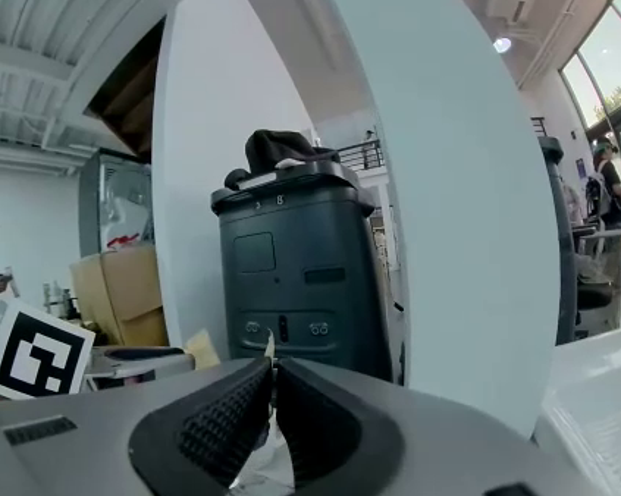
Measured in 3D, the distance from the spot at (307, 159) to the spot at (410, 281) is 64.6 cm.
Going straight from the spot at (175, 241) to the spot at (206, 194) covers 29.2 cm.
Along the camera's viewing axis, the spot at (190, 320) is 77.2 cm out.
